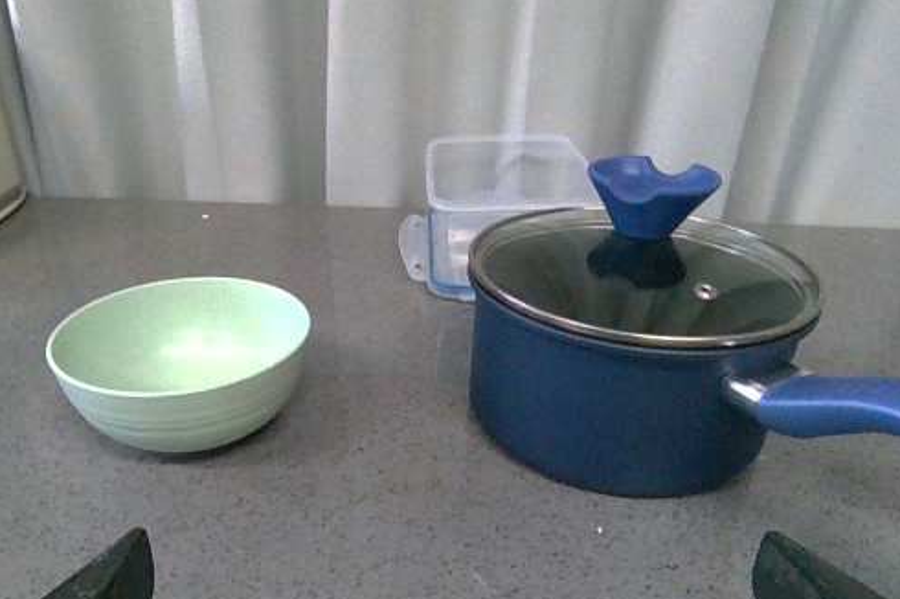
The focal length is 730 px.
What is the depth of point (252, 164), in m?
0.758
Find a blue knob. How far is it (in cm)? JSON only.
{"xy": [649, 203], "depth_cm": 33.6}
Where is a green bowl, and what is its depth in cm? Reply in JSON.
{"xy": [177, 366], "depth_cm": 44.2}
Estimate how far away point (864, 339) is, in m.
0.510
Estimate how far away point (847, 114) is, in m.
0.671
